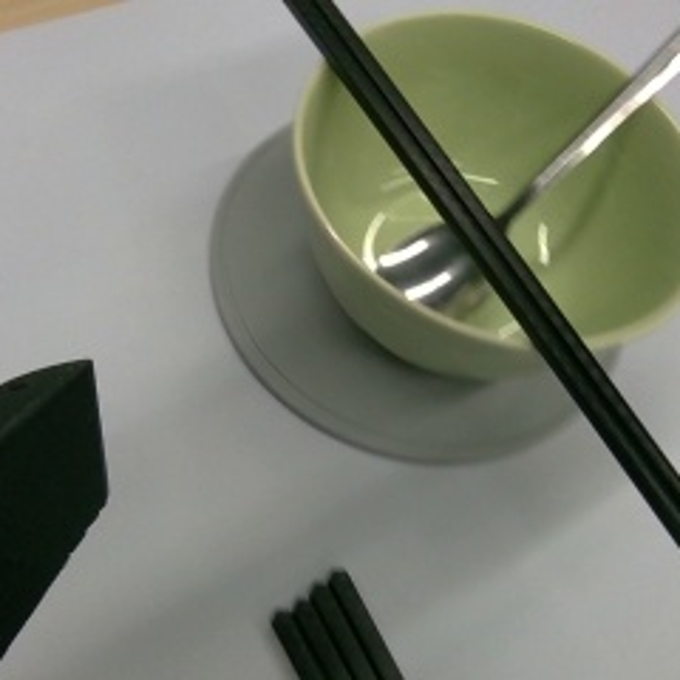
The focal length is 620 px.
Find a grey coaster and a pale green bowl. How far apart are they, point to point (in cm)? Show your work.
Grey coaster: at (417, 417), depth: about 20.4 cm
Pale green bowl: at (502, 83), depth: about 21.2 cm
Gap in the image plane: about 11.9 cm
Depth gap = 21.2 - 20.4 = 0.8 cm
Total distance = sqrt(gap in the image plane^2 + depth gap^2) = sqrt(11.9^2 + 0.8^2) = 11.9 cm
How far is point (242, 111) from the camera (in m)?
0.26
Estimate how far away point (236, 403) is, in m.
0.20
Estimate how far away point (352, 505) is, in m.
0.19
